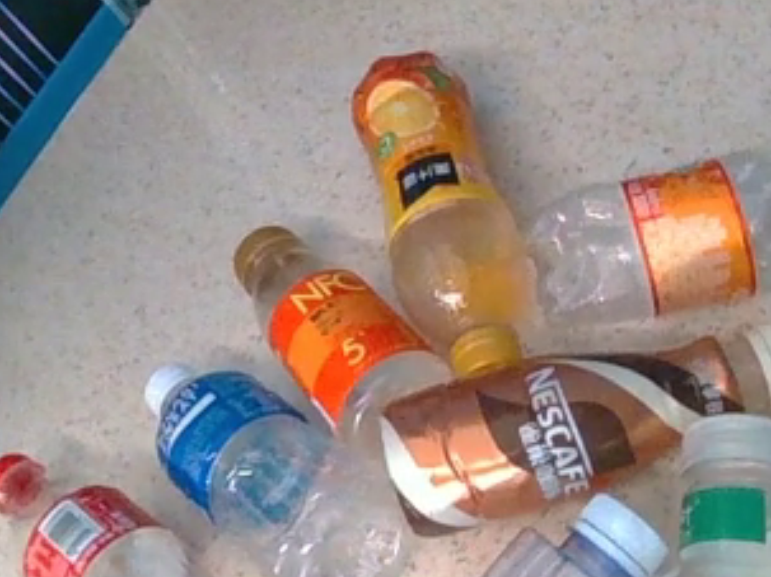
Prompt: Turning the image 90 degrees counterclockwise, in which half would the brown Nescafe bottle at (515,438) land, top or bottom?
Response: Top.

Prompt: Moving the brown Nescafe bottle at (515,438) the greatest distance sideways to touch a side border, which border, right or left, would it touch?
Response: Left.

